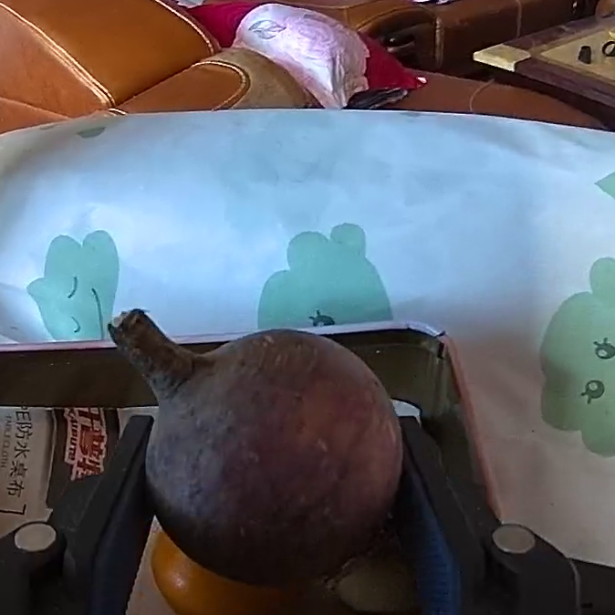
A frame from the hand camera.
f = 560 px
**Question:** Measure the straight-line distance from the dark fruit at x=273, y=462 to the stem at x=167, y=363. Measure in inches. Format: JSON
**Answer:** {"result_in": 1.0}

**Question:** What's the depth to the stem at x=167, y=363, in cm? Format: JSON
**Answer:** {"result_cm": 9.3}

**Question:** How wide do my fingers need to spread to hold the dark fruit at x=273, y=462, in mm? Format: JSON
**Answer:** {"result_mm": 44}

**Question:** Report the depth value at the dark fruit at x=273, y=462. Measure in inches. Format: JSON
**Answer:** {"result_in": 3.4}

